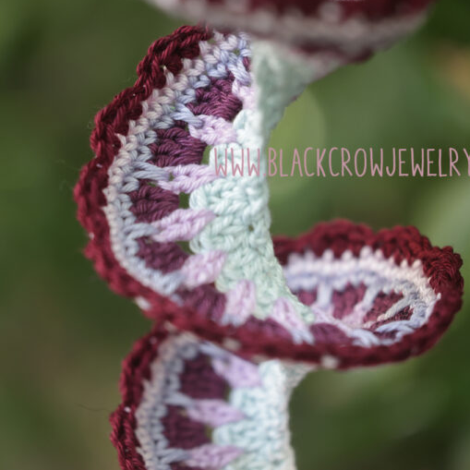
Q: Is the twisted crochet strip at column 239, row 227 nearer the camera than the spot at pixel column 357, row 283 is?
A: yes
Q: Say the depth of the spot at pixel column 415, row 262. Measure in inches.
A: Its depth is about 8.8 inches.
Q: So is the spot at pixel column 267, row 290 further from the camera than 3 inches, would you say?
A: yes
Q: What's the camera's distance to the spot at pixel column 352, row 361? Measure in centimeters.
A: Close to 17.3 centimeters.
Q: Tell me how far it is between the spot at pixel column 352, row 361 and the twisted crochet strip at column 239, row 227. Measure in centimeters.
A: Somewhere around 3.9 centimeters.
